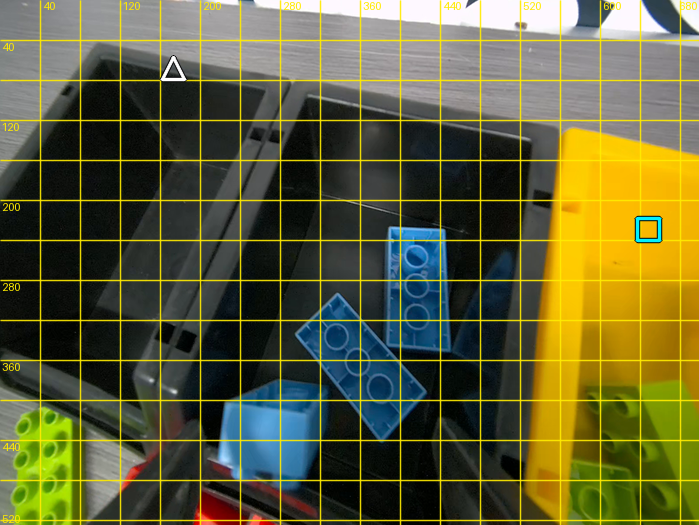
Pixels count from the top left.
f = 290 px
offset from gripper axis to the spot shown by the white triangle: 79 mm left, 105 mm up
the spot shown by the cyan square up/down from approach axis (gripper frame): 39 mm up
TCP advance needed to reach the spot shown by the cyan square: 69 mm
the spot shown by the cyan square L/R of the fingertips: right
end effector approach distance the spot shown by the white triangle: 127 mm
